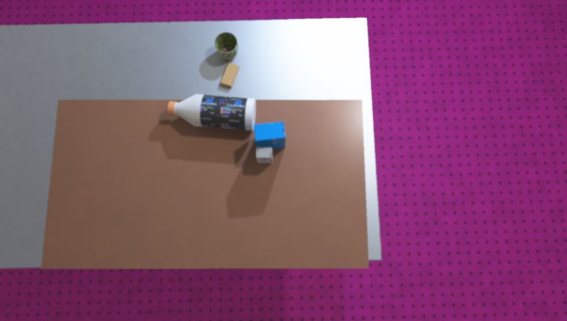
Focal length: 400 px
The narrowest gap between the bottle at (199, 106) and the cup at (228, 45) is 3.8 in.
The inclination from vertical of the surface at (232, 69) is 90°.
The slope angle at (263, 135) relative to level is 0°.
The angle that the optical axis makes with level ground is 80°.
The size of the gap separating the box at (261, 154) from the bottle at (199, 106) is 1.7 in.
